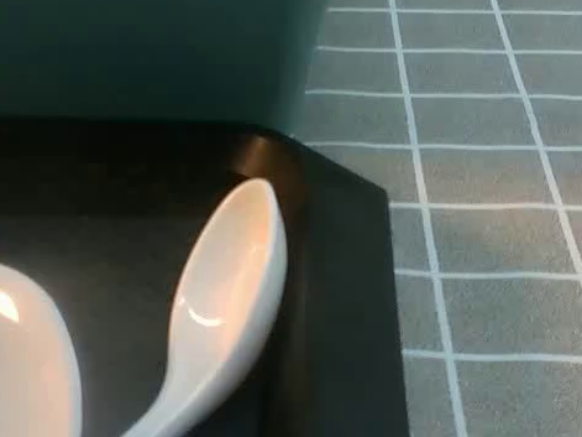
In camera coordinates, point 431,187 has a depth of 42.4 cm.
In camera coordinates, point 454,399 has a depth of 33.2 cm.
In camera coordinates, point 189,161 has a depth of 42.1 cm.
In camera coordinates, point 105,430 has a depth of 31.2 cm.
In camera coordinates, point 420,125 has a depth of 45.9 cm.
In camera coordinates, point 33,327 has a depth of 30.0 cm.
